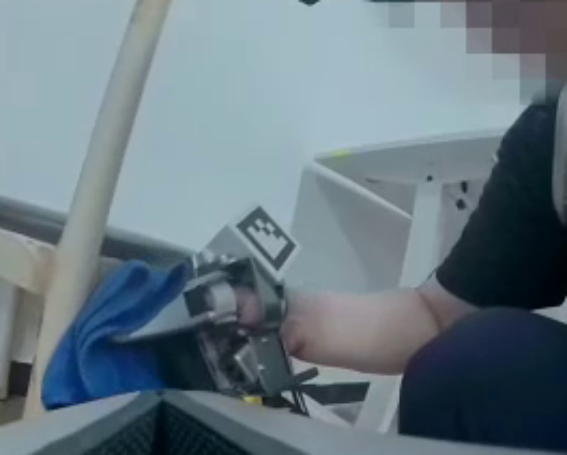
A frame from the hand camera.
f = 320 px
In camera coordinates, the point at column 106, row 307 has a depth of 17.7 cm.
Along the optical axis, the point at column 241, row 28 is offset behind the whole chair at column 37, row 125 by 33.1 cm.
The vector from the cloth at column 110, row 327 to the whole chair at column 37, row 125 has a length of 58.4 cm.
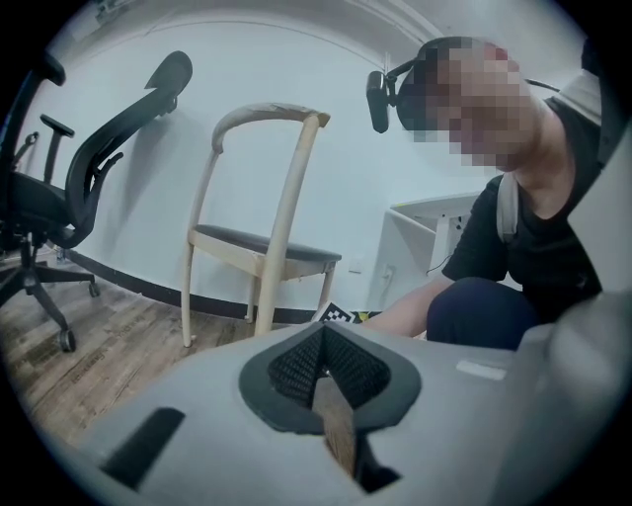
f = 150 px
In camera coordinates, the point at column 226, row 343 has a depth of 46.1 cm.
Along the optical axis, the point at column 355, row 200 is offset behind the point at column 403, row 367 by 75.0 cm.
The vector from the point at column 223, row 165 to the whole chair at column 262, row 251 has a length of 62.6 cm.
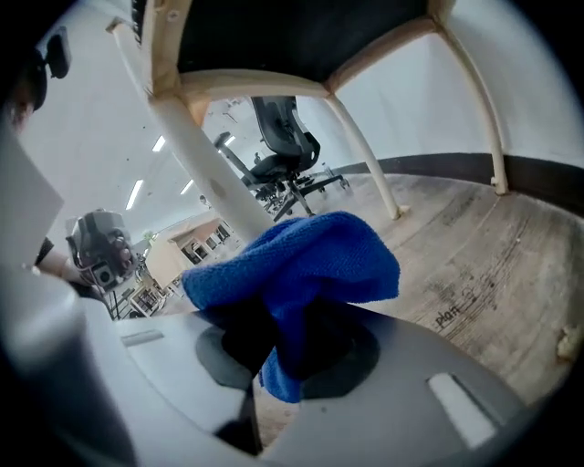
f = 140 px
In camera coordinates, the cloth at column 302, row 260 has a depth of 8.4 cm.
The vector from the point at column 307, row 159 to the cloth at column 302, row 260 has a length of 76.8 cm.
